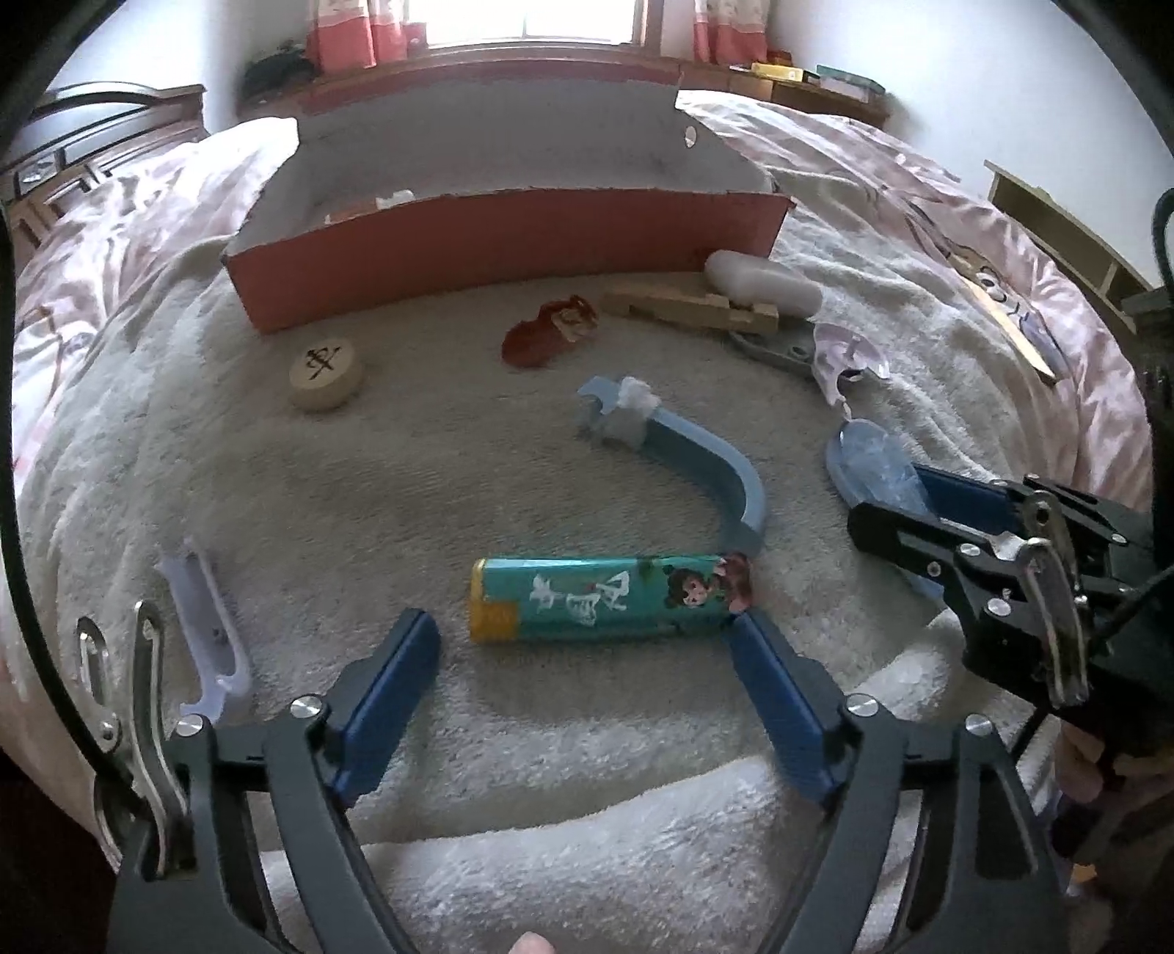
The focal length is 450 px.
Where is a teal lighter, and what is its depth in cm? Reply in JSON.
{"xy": [613, 597], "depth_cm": 11.5}
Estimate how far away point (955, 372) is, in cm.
19.6
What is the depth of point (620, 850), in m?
0.075
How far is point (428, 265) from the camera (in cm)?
17.0
